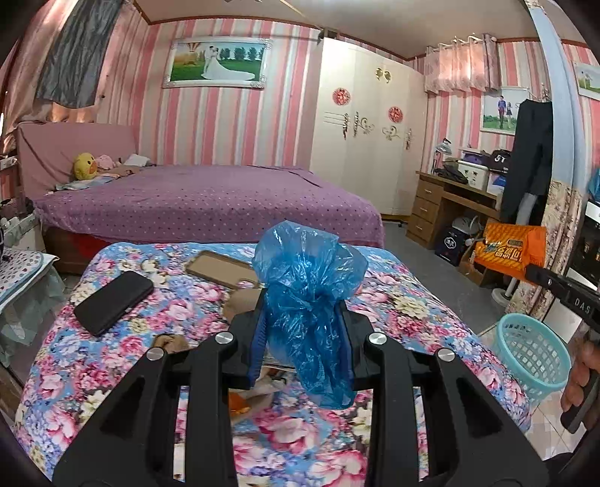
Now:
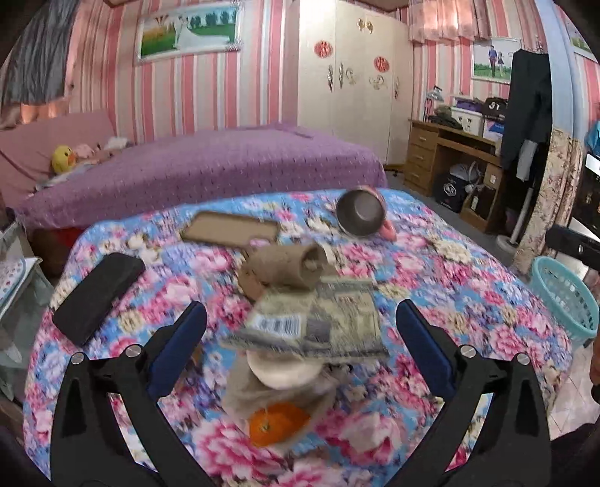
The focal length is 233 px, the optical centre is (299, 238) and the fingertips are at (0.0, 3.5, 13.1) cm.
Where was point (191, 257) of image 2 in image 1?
[191, 286]
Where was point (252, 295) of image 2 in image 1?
[230, 321]
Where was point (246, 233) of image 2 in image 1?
[236, 276]
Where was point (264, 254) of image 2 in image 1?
[242, 296]
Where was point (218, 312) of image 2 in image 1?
[204, 330]
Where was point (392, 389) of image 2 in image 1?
[317, 405]
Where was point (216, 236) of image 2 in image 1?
[213, 273]
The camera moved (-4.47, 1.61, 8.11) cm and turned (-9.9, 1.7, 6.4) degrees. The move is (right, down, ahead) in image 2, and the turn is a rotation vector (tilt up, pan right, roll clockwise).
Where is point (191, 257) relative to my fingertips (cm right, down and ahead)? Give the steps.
Same point in image 1: (191, 286)
Lens distortion: small
Without the rotation = (191, 286) rotated by (9.9, -1.7, -6.4) degrees = (189, 257)
Disparity in x = 189 - 191 = -2 px, too small to triangulate
Depth by eye ≈ 28.4 cm
Right of the camera ≈ -14.4 cm
Down from the camera ≈ 2.5 cm
Offset = (right, down, depth) - fingertips = (-14.4, 2.5, 28.4) - (0.0, 3.5, 13.1) = (-14.4, -1.0, 15.3) cm
Between the fingers? no
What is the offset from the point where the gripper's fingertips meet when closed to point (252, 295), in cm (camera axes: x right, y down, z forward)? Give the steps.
Same point in image 1: (230, 321)
Lens distortion: too large to triangulate
Depth by eye ≈ 22.8 cm
Right of the camera ≈ -4.9 cm
Down from the camera ≈ 5.8 cm
Offset = (right, down, depth) - fingertips = (-4.9, 5.8, 22.8) - (0.0, 3.5, 13.1) = (-4.9, 2.3, 9.7) cm
Between the fingers? no
